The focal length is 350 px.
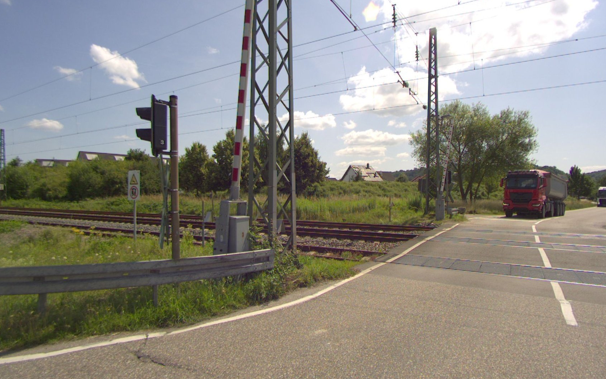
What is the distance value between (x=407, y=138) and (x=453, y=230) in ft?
108

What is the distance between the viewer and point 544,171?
27.9 metres

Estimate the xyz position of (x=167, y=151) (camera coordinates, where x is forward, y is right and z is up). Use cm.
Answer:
(502, -194, 52)

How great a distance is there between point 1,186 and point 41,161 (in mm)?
16881

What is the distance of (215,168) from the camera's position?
40354 mm

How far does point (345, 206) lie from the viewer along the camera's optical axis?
77.9 ft

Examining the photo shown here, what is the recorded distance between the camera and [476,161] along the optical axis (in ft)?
133

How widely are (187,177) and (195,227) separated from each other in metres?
31.0

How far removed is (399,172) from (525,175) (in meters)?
40.5

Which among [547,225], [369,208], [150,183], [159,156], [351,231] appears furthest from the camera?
[150,183]

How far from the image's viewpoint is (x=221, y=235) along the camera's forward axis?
219 inches

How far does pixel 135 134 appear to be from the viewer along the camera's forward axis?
4681 millimetres

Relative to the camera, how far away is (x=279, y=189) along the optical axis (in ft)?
167

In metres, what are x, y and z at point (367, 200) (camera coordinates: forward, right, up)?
(23.87, 4.35, -0.74)

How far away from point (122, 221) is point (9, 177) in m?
52.7

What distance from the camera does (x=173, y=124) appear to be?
16.4ft

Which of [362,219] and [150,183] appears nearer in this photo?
[362,219]

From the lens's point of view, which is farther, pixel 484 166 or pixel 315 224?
pixel 484 166

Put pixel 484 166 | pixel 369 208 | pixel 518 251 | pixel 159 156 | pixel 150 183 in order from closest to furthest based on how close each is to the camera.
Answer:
pixel 159 156
pixel 518 251
pixel 369 208
pixel 484 166
pixel 150 183

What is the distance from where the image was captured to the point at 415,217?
1989 centimetres

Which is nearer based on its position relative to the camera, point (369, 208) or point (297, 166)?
point (369, 208)

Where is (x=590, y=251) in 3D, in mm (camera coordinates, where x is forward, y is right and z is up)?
(9686, 7897, -1631)

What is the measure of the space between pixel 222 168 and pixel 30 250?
31.1 metres
